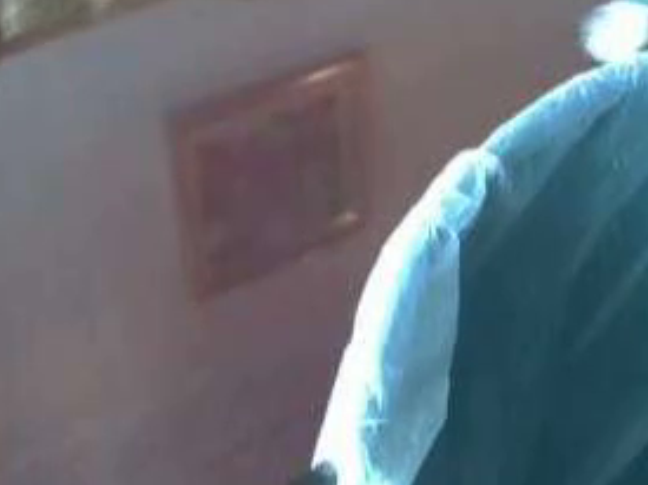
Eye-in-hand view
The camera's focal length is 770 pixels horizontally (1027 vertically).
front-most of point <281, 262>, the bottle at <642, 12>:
point <281, 262>
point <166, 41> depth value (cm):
108.8
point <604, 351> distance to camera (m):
0.243
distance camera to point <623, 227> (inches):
9.0
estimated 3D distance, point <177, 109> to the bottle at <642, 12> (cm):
58.0
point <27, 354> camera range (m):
0.691
